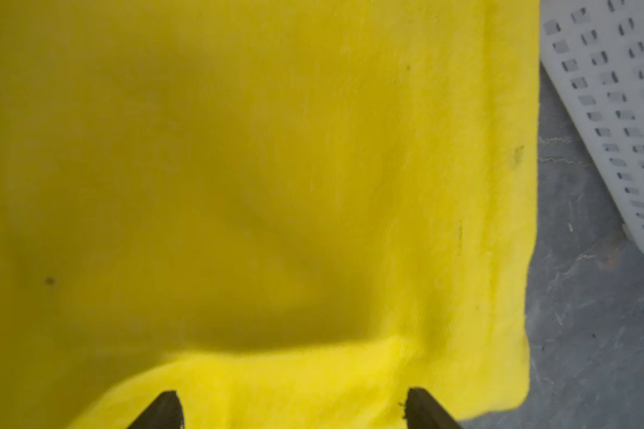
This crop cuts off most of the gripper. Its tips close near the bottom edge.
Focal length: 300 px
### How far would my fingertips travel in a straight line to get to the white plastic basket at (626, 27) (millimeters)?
Something like 187 mm.

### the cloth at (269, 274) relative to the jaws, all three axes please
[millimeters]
Should be 7 mm left, 19 mm up and 44 mm forward.

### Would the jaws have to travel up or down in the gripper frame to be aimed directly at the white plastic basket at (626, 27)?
To aim directly at the white plastic basket at (626, 27), the end effector must shift, in its own frame, up.

